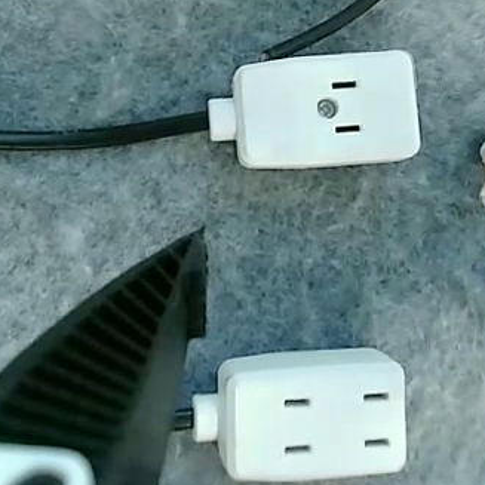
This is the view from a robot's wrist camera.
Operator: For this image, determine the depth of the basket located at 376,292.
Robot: not in view
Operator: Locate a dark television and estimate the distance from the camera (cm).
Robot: not found
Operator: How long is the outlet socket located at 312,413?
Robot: 5.7 centimeters
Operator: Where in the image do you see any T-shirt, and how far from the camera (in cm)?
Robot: can't see any T-shirt
